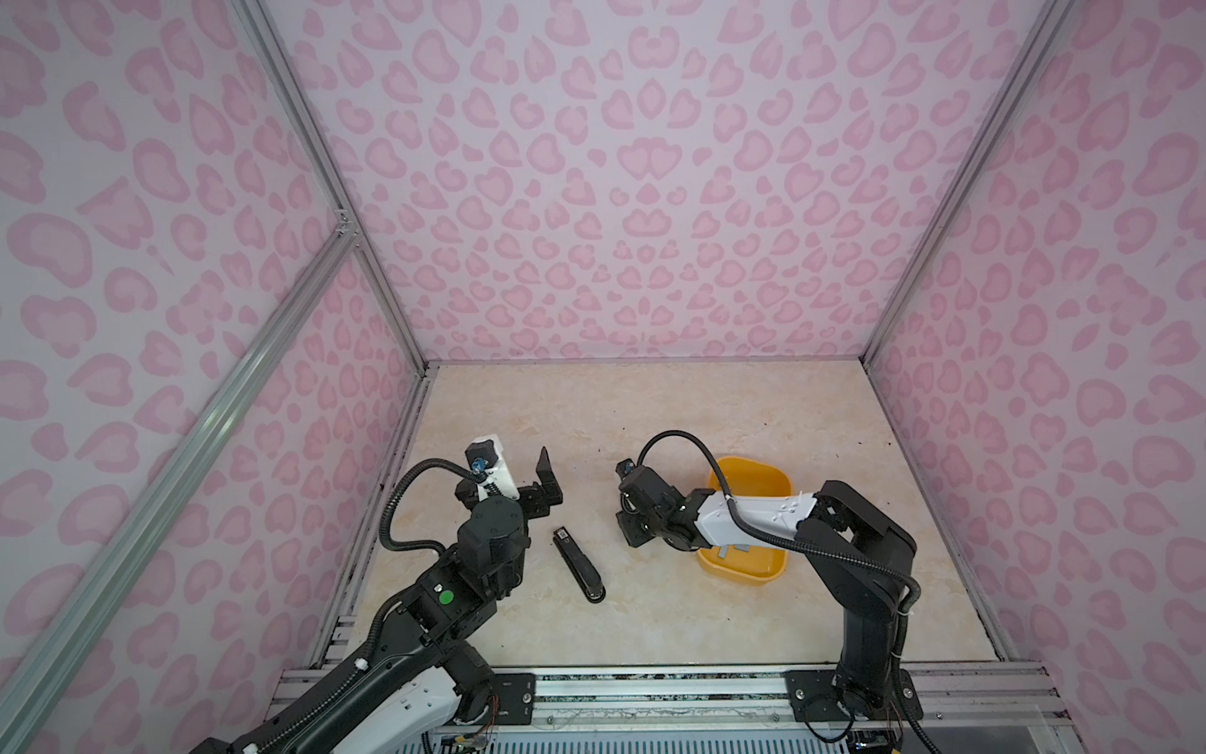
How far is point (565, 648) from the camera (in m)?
0.806
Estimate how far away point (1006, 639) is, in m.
0.848
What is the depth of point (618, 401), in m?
1.155
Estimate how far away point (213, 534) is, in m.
0.659
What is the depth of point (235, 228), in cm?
69.5
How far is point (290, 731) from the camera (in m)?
0.428
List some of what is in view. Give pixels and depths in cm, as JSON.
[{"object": "black stapler", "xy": [585, 573], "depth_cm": 85.8}]
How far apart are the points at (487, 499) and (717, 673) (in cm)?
51.5
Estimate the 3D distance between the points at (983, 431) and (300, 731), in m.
1.125
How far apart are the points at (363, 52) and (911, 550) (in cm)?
105.9
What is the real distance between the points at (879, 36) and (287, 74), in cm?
94.8
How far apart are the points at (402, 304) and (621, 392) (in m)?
0.567
